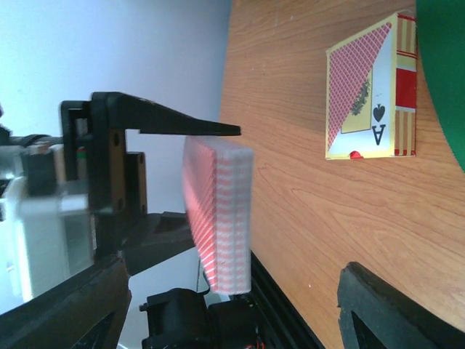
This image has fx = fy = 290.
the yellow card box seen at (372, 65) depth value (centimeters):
19.4
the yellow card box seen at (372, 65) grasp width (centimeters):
6.7
